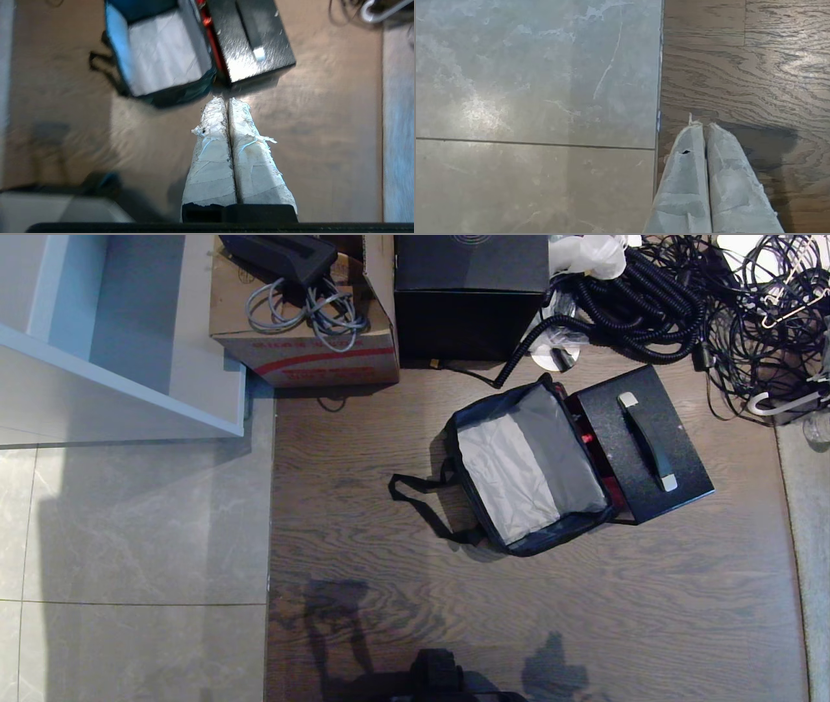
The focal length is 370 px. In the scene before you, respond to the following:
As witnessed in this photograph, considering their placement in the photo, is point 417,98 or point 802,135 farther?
point 417,98

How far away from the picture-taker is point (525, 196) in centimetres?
58.2

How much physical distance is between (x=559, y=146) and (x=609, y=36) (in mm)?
186

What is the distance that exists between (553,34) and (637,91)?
157 millimetres

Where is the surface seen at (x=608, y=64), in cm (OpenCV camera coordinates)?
(-1.7, -7.7, 58.0)

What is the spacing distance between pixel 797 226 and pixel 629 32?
0.397 m

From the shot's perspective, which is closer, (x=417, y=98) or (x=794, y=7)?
(x=794, y=7)

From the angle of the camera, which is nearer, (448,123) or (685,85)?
(685,85)

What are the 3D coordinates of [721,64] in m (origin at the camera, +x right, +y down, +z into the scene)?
(0.155, -0.079, 0.554)

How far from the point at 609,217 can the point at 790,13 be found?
0.417 meters

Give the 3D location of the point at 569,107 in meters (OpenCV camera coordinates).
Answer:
(-0.078, -0.011, 0.583)

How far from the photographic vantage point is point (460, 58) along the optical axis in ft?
2.020

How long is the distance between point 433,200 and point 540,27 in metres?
0.322

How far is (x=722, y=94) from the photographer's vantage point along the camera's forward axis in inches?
21.69

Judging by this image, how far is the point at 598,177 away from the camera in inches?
22.33

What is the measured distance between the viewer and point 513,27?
1.989 feet

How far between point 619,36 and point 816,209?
0.405 m

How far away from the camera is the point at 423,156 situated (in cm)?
61.6

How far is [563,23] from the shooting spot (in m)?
0.596

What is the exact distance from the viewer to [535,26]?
1.973ft

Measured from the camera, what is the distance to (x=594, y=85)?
0.581 metres
